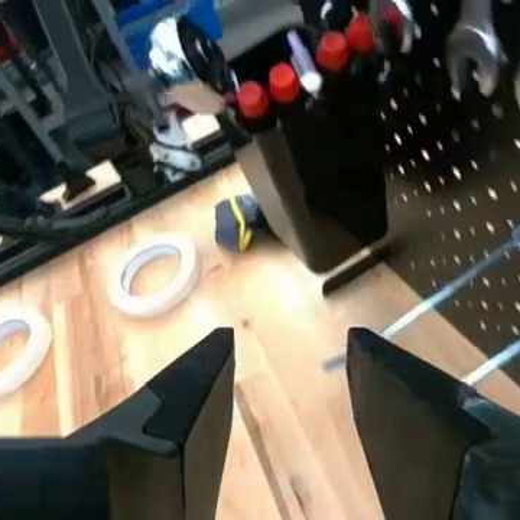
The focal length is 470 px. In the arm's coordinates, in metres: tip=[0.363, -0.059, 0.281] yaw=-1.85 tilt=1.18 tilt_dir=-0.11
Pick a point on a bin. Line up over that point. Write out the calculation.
Bin: pixel (325, 159)
Spot straight below the gripper: below the picture
Offset right in the picture: about 0.011 m
Offset up in the picture: about 0.161 m
Picture right, in the arm's axes = (cos(yaw), sin(yaw)) = (cos(-1.85), sin(-1.85)) = (-0.276, -0.961)
Picture up, in the arm's axes = (-sin(yaw), cos(yaw)) = (0.961, -0.276)
Move = offset right * picture right + offset up * picture up = 0.011 * (-0.276, -0.961) + 0.161 * (0.961, -0.276) = (0.152, -0.055) m
Goal = tip + move = (0.363, -0.059) + (0.152, -0.055) = (0.515, -0.114) m
Distance to move = sqrt(0.152^2 + (-0.055)^2) = 0.162 m
Lined up already (within 0.02 m)? 0.162 >= 0.02, so no
